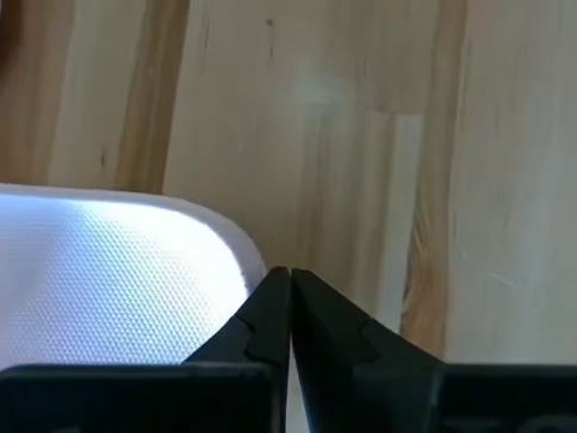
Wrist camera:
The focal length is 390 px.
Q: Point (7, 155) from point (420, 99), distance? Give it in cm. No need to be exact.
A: 15
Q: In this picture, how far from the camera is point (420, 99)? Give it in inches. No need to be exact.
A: 5
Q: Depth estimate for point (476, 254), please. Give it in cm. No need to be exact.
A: 13
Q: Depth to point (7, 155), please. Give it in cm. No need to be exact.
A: 14
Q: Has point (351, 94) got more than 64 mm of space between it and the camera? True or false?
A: True.
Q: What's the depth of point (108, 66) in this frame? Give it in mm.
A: 138
